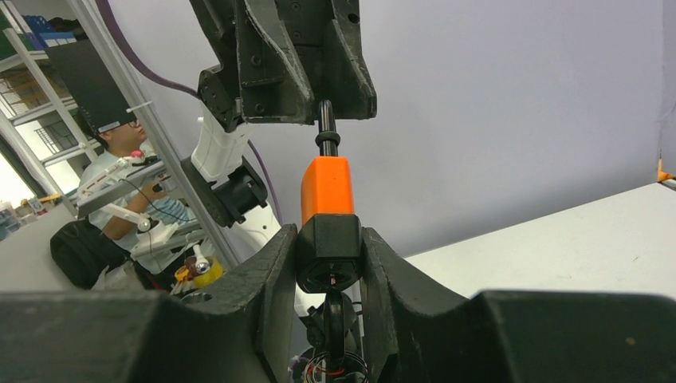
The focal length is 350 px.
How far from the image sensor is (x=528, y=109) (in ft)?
2.429

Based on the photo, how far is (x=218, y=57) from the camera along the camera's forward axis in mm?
331

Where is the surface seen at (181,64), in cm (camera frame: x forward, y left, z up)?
(68.3, 30.6, 25.2)

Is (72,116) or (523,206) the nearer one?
(523,206)

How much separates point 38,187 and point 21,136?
35.8 centimetres

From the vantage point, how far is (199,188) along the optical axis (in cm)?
54.9

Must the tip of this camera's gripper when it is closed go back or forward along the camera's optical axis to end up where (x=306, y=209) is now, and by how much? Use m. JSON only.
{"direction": "back", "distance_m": 0.020}

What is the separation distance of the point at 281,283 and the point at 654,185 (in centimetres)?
99.2

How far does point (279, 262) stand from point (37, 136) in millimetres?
3043

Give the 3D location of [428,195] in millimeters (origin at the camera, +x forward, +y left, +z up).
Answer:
(825, -221, -10)

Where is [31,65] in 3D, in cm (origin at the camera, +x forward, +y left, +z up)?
(207.0, 184.1, 75.8)

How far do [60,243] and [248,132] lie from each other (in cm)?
240.7

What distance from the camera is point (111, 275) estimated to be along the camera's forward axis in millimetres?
2295

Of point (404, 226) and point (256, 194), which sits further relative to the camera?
point (404, 226)

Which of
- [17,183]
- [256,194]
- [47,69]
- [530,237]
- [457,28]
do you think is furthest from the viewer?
[17,183]

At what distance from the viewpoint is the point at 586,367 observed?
0.030 meters

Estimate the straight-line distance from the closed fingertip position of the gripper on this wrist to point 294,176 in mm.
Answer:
660

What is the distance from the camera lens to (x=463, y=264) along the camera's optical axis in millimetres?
756

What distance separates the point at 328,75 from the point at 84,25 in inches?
26.18

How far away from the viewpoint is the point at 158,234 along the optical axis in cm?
140.2

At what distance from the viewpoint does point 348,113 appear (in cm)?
19.9

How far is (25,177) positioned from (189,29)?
2.556 metres

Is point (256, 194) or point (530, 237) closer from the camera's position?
point (256, 194)

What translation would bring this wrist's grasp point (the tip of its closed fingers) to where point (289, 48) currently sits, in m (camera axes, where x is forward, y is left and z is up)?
(0.038, 0.022, 0.095)

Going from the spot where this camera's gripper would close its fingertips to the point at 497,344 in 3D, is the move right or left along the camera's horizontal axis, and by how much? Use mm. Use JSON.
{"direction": "right", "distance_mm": 18}

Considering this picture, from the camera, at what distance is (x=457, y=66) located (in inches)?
27.59

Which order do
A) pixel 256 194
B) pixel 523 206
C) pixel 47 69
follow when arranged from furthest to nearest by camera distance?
pixel 47 69 > pixel 523 206 > pixel 256 194
